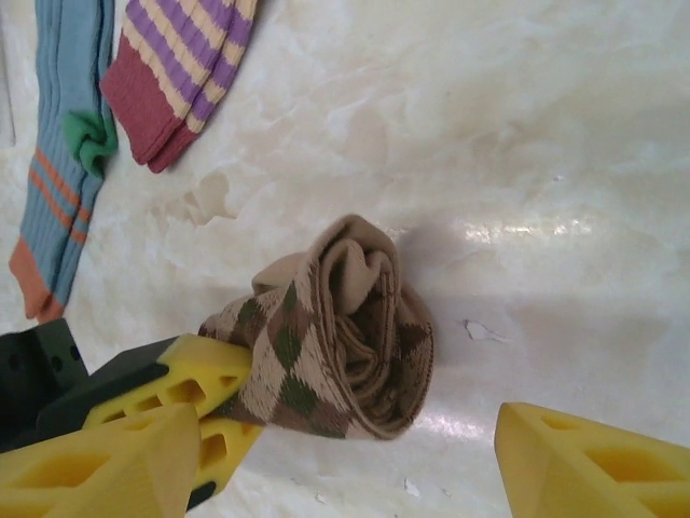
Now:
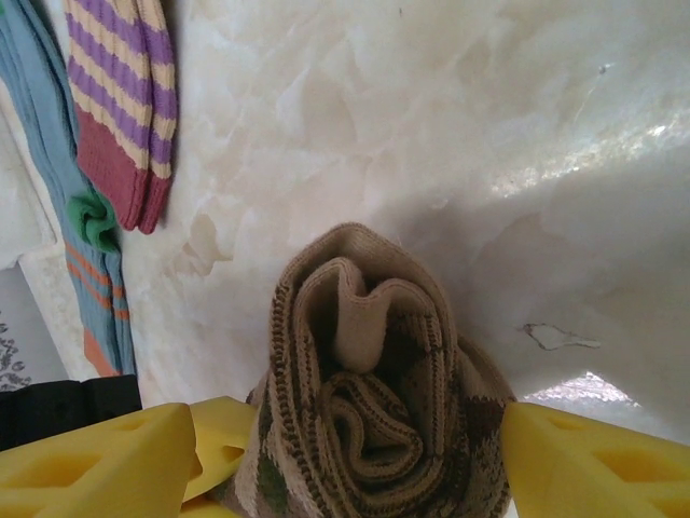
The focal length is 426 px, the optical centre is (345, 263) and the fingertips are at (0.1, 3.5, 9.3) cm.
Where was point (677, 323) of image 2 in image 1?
[555, 335]
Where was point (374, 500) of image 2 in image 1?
[356, 395]
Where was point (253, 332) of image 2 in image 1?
[232, 282]
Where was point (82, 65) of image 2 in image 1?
[146, 9]
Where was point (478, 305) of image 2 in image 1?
[436, 300]
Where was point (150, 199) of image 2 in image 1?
[171, 144]
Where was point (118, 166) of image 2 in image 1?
[150, 106]
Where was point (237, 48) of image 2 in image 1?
[310, 60]
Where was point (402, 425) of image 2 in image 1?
[367, 348]
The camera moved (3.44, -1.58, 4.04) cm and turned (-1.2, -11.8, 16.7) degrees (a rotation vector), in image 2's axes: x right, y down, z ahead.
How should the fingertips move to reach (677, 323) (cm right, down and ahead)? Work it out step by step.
Match in image 1: (555, 335)
Lens distortion: small
Without the rotation = (555, 335) rotated by (1.2, 11.8, -16.7) degrees = (690, 249)
Shift in y = 249 - 323 = -74 px
Pixels from centre = 249 - 263 = -14 px
Depth = (focal length × move down - pixels from centre × move ahead) / shift = (426 × (-1.58) - (-14) × 4.04) / (-74) = (-673.08 - (-56.56)) / (-74) = -616.52 / (-74) = 8.3 cm
Right of the camera = (x - centre x) × depth / focal length = (677 - 345) × 8.3 / 426 = 6.5 cm
Down from the camera = (y - centre y) × depth / focal length = (323 - 263) × 8.3 / 426 = 1.2 cm
Offset = (right, down, depth) - fingertips = (6.5, 1.2, 8.3) - (0.1, 3.5, 9.3) = (6.4, -2.3, -1.0) cm
Between the fingers? no
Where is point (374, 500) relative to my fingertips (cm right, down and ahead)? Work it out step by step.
Match in image 1: (356, 395)
Lens distortion: small
Without the rotation = (356, 395) rotated by (1.2, 11.8, -16.7) degrees = (482, 368)
Shift in y = 368 - 500 = -132 px
Pixels from centre = 368 - 263 = 105 px
Depth = (focal length × move down - pixels from centre × move ahead) / shift = (426 × (-1.58) - 105 × 4.04) / (-132) = (-673.08 - 424.2) / (-132) = -1097.28 / (-132) = 8.3 cm
Right of the camera = (x - centre x) × depth / focal length = (374 - 345) × 8.3 / 426 = 0.6 cm
Down from the camera = (y - centre y) × depth / focal length = (500 - 263) × 8.3 / 426 = 4.6 cm
Offset = (right, down, depth) - fingertips = (0.6, 4.6, 8.3) - (0.1, 3.5, 9.3) = (0.5, 1.1, -1.0) cm
Between the fingers? yes
